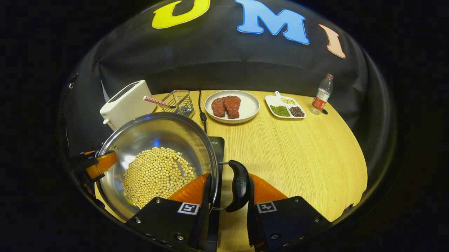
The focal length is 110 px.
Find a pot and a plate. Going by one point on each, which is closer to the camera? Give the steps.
Pot: at (164, 130), depth ≈ 22.1 cm
Plate: at (250, 104), depth ≈ 44.0 cm
Depths: 22.1 < 44.0
Closer to the camera: pot
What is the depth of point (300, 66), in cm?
37.6
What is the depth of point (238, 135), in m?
0.339
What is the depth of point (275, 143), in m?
0.310
